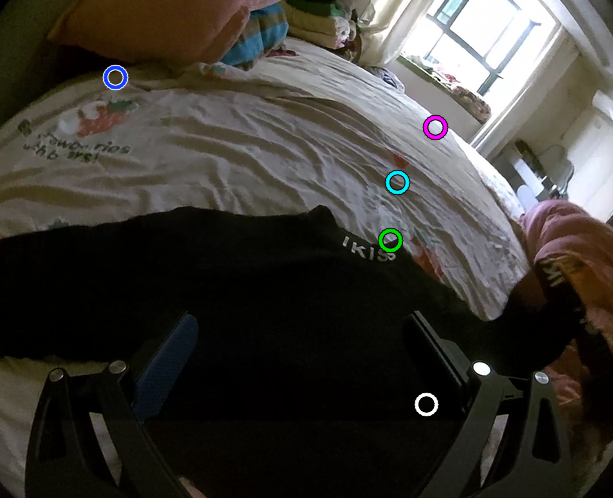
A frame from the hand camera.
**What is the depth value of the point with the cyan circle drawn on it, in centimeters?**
It's roughly 47.8 cm from the lens.

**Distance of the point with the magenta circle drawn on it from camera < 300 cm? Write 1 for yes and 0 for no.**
1

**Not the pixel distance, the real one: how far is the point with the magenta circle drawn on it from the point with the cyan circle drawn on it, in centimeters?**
approx 98.4 cm

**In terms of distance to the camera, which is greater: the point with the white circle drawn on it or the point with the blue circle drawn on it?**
Looks like the point with the blue circle drawn on it.

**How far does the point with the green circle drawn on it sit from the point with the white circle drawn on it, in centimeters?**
Just about 24.3 cm.

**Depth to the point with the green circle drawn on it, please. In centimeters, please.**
The camera is 37.7 cm from the point with the green circle drawn on it.

